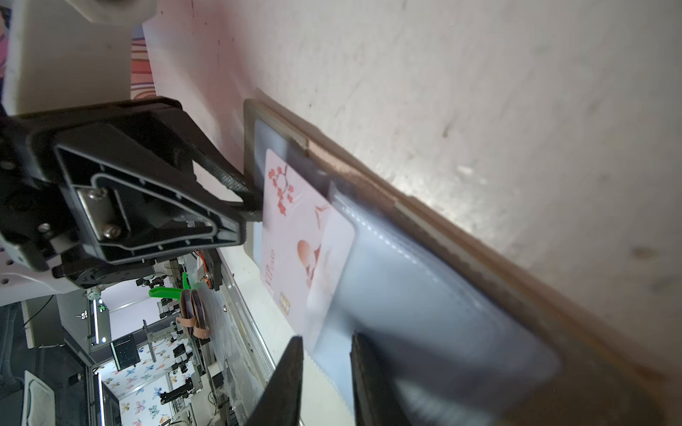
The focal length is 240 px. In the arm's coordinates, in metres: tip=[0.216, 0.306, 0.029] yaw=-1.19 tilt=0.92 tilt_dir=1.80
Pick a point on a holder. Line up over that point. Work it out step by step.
Holder: pixel (443, 294)
Spot straight below the gripper: (340, 338)
Offset right in the image: about 0.036 m
Offset up in the image: about 0.041 m
Image right, in the arm's axes = (cos(yaw), sin(yaw)) = (cos(-1.19), sin(-1.19)) = (0.372, -0.928)
Image up, in the arm's axes = (-sin(yaw), cos(yaw)) = (0.928, 0.372)
Move = offset right * image right + offset up * image up = 0.036 * (0.372, -0.928) + 0.041 * (0.928, 0.372) = (0.051, -0.018) m
Target = tip + move = (0.216, 0.306) + (0.051, -0.018) = (0.267, 0.288) m
Distance to move = sqrt(0.051^2 + (-0.018)^2) = 0.054 m
Already lined up (within 0.02 m)? 0.054 >= 0.02, so no
